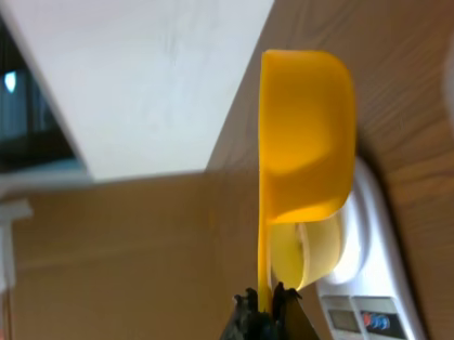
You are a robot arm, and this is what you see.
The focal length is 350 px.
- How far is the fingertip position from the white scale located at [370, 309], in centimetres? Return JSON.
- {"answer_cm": 28.3}
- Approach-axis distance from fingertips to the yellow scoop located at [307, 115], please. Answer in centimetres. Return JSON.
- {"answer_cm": 3.2}
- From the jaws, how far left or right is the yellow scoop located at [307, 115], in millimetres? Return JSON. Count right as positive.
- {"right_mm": 15}
